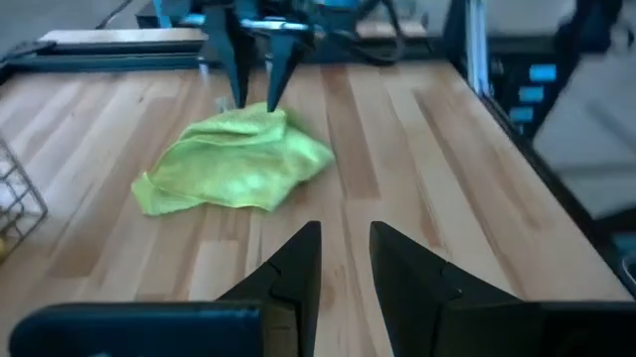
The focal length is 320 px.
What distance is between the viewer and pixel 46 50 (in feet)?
1.778

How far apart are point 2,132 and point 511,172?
630 mm

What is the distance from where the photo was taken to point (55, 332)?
1.36 inches

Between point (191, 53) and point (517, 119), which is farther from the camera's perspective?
point (517, 119)

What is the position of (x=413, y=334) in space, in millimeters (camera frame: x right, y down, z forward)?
(21, 34, 71)

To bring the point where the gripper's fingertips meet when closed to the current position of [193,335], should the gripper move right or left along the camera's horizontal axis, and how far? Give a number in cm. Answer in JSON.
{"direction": "left", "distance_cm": 2.4}

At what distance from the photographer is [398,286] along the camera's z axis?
0.078m

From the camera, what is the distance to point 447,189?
0.344m

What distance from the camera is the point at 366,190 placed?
1.124 feet

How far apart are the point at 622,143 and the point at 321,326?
2.206 metres

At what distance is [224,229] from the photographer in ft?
1.005

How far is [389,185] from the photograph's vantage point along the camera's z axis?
0.347m

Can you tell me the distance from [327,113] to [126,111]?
0.281 m

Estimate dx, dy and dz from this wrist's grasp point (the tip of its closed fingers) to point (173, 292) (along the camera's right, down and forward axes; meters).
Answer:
(-0.130, 0.072, 0.152)

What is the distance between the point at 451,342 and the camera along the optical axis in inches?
2.18

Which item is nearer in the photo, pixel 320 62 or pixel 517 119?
pixel 320 62

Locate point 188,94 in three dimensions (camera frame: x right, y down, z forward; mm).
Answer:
(-198, -130, 480)

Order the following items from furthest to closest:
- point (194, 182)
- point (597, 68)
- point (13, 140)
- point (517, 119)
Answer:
point (597, 68), point (517, 119), point (13, 140), point (194, 182)

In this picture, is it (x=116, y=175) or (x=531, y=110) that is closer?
(x=116, y=175)

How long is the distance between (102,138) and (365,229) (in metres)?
0.348

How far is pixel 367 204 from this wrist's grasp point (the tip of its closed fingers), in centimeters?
22.3

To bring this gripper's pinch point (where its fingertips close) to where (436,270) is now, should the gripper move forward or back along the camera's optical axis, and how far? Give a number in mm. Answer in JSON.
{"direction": "back", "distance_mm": 39}

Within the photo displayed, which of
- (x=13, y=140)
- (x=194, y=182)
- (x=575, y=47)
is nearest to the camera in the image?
(x=194, y=182)

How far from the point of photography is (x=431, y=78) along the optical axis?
52.0 centimetres

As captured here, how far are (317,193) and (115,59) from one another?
446mm

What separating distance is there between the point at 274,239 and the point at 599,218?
0.317 metres

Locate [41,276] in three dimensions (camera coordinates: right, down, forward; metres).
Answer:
(-0.238, 0.081, 0.271)
